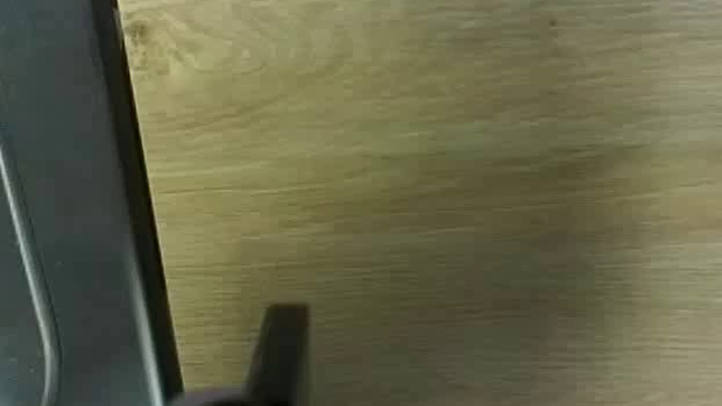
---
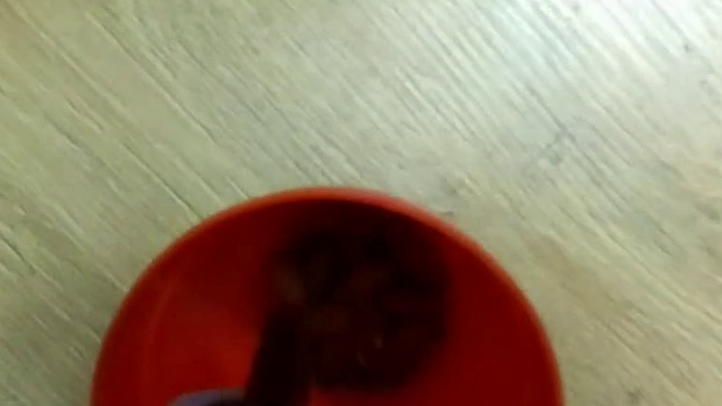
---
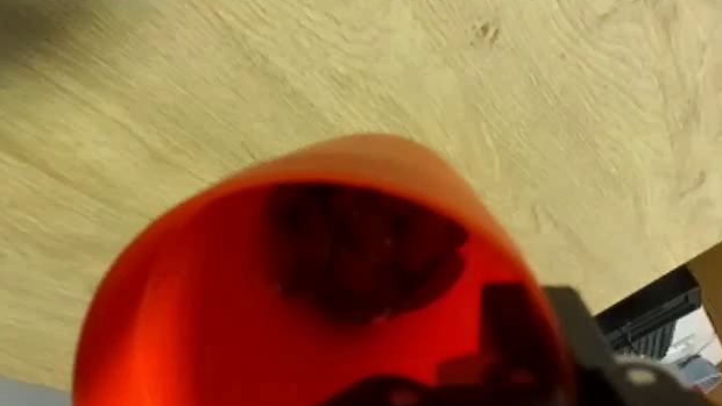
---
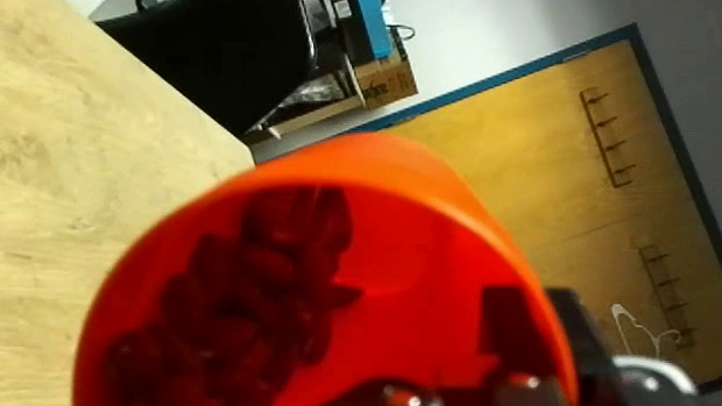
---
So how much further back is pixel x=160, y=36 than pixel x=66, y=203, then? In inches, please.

51.1 inches.

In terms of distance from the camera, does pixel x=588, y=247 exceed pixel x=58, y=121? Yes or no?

Yes.

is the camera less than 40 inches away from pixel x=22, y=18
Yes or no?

Yes.

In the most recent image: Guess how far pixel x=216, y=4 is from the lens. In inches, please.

69.2 inches.

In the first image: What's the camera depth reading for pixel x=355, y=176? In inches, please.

12.8 inches.

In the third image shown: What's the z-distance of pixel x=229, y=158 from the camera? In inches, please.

16.5 inches.

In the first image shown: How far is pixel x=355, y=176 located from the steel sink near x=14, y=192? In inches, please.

5.3 inches.

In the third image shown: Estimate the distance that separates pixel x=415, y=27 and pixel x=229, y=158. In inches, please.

4.3 inches.

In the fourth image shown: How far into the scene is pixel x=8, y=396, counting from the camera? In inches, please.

12.6 inches.

